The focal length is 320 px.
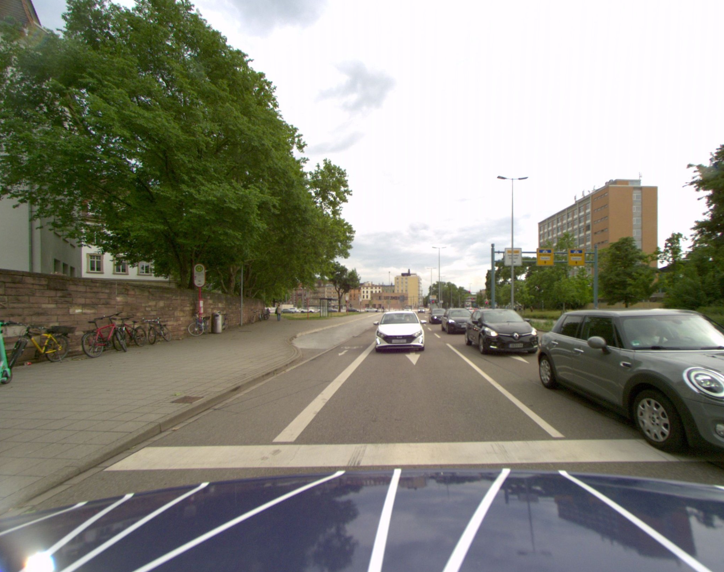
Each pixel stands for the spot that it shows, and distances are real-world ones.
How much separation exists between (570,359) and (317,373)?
6.00 m

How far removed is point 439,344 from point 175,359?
9.53 metres

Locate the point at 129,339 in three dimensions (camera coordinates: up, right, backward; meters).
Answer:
(-1.85, -7.66, -11.66)

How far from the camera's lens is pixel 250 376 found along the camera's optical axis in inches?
306

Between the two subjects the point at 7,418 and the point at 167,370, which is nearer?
the point at 7,418

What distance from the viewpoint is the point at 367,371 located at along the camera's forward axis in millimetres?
8430

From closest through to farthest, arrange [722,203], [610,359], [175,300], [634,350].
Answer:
[610,359]
[634,350]
[175,300]
[722,203]

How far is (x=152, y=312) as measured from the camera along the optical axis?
1362 centimetres

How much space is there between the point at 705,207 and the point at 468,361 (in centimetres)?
2971

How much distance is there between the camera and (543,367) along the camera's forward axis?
542cm

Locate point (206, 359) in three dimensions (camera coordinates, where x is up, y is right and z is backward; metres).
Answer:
(-2.26, -4.62, -10.27)

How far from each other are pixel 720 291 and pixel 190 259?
141ft

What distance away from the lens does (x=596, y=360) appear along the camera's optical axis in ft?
12.6

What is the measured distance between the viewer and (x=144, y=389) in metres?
6.69

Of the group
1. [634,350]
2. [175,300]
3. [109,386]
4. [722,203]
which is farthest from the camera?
[722,203]

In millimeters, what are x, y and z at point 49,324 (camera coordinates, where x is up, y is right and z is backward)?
(-1041, -7944, -9262)

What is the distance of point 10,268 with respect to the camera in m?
18.0

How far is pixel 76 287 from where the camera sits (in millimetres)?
10186

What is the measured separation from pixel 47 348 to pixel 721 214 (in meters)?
37.1

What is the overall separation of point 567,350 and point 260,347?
11549 mm

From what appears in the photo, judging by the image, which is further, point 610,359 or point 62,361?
point 62,361

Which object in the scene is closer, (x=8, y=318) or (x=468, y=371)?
(x=468, y=371)

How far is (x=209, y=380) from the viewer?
292 inches
